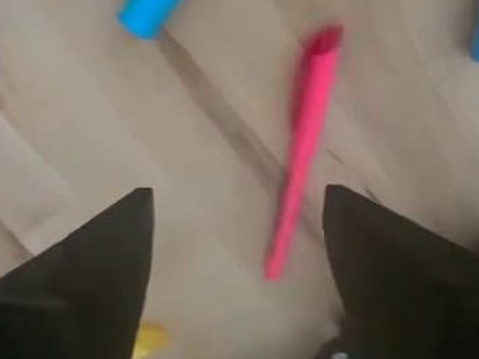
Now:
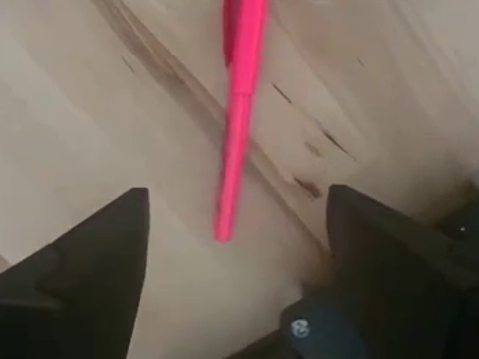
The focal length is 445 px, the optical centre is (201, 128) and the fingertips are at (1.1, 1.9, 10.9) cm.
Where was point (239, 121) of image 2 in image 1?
[298, 181]
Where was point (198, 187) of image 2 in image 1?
[254, 233]
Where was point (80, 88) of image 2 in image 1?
[158, 147]
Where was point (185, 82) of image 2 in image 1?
[253, 146]
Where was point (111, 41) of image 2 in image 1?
[191, 109]
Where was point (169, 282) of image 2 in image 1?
[219, 314]
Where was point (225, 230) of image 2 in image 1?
[275, 270]
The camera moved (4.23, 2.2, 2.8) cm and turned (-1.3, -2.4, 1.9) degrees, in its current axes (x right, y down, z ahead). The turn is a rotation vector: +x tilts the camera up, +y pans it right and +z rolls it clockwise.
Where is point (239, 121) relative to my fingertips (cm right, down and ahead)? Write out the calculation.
In image 1: (298, 181)
Lens distortion: small
Corrected for the turn = (298, 181) rotated by (1.3, 2.4, -1.9) degrees = (319, 168)
Disparity in x = 319 - 239 = 80 px
Pixels from centre = 319 - 201 = 118 px
Depth = (focal length * move right - pixels from centre * move ahead) / disparity = (445 * 4.23 - 118 * 2.8) / 80 = (1882.35 - 330.4) / 80 = 1551.95 / 80 = 19.4 cm
Right of the camera = (x - centre x) * depth / focal length = (239 - 201) * 19.4 / 445 = 1.7 cm
Down from the camera = (y - centre y) * depth / focal length = (121 - 128) * 19.4 / 445 = -0.3 cm
Offset = (right, down, depth) - fingertips = (1.7, -0.3, 19.4) - (1.1, 1.9, 10.9) = (0.6, -2.2, 8.5) cm
Between the fingers? no
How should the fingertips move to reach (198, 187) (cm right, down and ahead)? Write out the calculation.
In image 1: (254, 233)
Lens distortion: small
Corrected for the turn = (254, 233) rotated by (1.3, 2.4, -1.9) degrees = (276, 221)
Disparity in x = 276 - 198 = 78 px
Pixels from centre = 276 - 201 = 75 px
Depth = (focal length * move right - pixels from centre * move ahead) / disparity = (445 * 4.23 - 75 * 2.8) / 78 = (1882.35 - 210) / 78 = 1672.35 / 78 = 21.4 cm
Right of the camera = (x - centre x) * depth / focal length = (198 - 201) * 21.4 / 445 = -0.1 cm
Down from the camera = (y - centre y) * depth / focal length = (187 - 128) * 21.4 / 445 = 2.8 cm
Offset = (right, down, depth) - fingertips = (-0.1, 2.8, 21.4) - (1.1, 1.9, 10.9) = (-1.2, 0.9, 10.5) cm
Between the fingers? no
